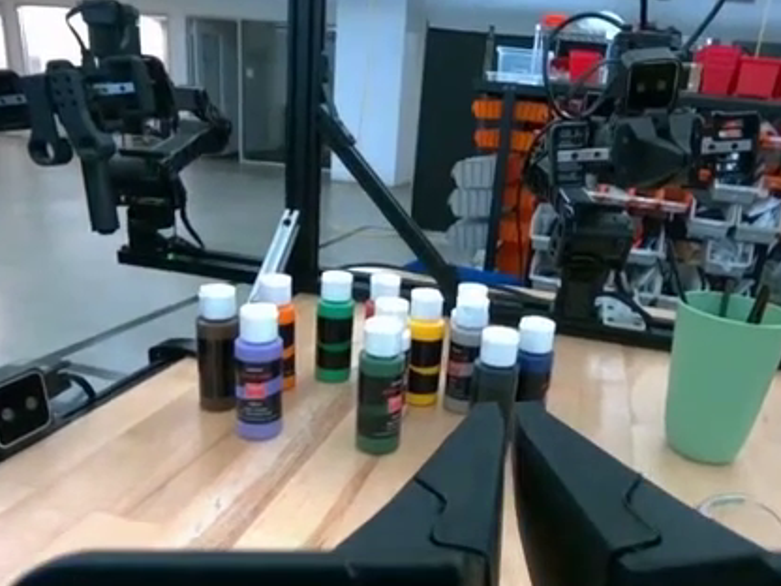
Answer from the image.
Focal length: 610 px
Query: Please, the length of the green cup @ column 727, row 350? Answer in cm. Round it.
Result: 14 centimeters
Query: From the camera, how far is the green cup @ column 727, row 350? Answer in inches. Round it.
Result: 17 inches
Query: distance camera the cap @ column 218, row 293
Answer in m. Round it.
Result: 0.47 meters
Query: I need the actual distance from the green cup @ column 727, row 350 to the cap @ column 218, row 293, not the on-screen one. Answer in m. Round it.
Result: 0.38 meters
